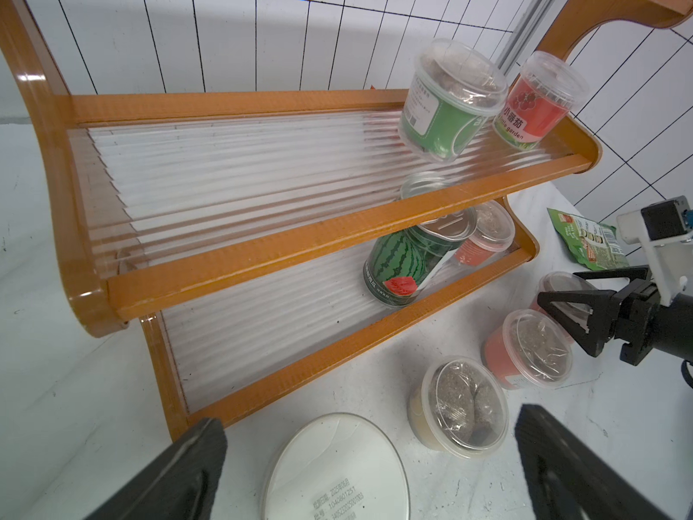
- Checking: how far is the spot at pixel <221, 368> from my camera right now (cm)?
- The depth is 26.4 centimetres.
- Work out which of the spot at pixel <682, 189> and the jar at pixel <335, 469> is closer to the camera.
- the jar at pixel <335, 469>
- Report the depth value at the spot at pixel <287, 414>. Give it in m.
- Approximately 0.262 metres.
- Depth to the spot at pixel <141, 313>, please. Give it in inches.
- That's 5.2 inches.
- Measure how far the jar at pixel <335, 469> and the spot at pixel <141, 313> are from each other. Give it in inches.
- The distance is about 5.1 inches.
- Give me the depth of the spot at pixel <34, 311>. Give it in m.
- Depth: 0.253 metres.
